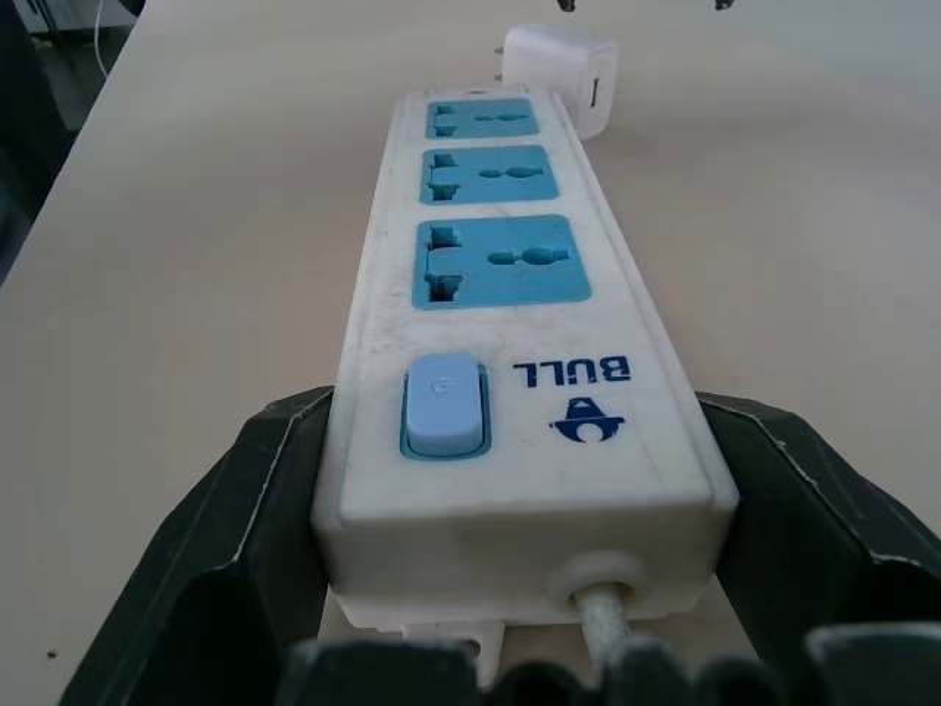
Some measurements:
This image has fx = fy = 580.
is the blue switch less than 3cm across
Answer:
Yep.
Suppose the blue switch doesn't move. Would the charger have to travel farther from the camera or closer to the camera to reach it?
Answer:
Closer.
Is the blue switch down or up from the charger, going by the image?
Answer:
Down.
